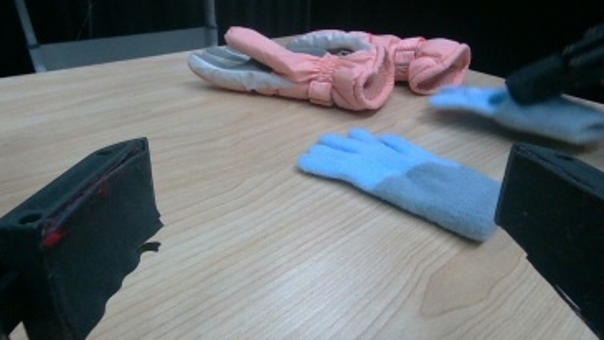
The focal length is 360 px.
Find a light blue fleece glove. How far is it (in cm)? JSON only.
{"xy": [560, 119], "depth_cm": 27.4}
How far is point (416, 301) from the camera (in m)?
0.157
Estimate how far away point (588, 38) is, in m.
0.265
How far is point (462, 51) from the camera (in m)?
0.384
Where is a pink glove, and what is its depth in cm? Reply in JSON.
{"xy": [347, 81], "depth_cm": 31.3}
